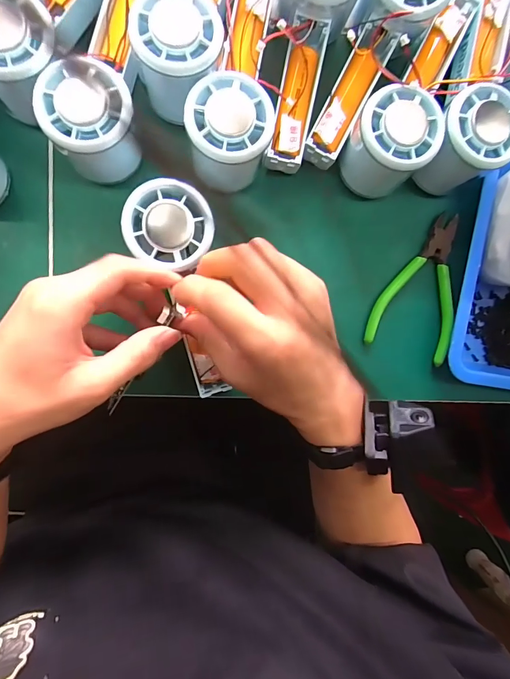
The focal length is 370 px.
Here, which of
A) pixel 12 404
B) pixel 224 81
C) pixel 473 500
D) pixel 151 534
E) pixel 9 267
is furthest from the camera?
pixel 473 500

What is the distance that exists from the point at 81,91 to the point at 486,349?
36.5 cm

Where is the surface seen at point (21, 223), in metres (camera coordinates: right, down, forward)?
(-0.180, -0.090, 0.287)

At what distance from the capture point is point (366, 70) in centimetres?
27.2

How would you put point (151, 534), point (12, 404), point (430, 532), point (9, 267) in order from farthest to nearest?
1. point (430, 532)
2. point (151, 534)
3. point (9, 267)
4. point (12, 404)

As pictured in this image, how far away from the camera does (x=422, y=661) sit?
234 millimetres

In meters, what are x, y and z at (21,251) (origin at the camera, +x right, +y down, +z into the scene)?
(-0.181, -0.069, 0.288)

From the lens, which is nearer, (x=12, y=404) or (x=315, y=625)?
(x=12, y=404)

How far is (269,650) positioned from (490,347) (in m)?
0.292

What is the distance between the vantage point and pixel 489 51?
280 millimetres

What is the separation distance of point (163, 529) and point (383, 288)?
29.2 cm

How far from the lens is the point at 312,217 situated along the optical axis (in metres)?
0.308

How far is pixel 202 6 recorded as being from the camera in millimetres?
233

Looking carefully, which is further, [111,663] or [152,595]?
[152,595]

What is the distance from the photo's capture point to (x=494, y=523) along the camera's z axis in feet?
2.400

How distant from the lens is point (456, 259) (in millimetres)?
307

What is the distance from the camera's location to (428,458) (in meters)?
0.875

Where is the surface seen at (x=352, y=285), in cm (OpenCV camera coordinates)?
(8.3, -4.6, 31.8)

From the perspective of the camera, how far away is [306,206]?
1.007ft

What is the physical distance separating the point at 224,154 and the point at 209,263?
0.080 meters

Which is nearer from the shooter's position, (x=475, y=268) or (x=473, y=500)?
(x=475, y=268)

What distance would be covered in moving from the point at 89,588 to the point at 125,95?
0.328 m

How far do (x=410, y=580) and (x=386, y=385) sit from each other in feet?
0.502
